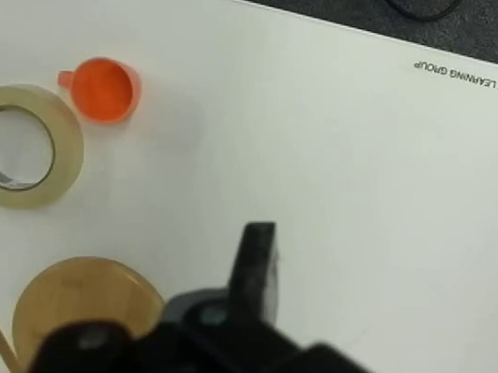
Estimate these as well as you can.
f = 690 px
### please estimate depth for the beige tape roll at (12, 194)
The depth is 63.9 centimetres.

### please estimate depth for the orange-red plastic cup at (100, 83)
The depth is 62.3 centimetres.

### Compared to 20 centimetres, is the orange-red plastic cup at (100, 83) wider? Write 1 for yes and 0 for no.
0

